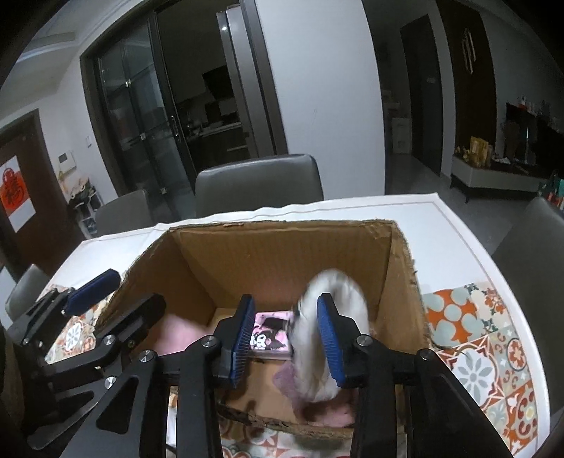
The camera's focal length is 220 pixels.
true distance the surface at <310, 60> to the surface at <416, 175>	79 inches
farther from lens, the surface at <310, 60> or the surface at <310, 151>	the surface at <310, 151>
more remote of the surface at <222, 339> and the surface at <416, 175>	the surface at <416, 175>
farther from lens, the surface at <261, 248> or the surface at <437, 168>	the surface at <437, 168>
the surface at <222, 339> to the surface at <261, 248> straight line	5 inches
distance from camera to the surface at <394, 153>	111 inches
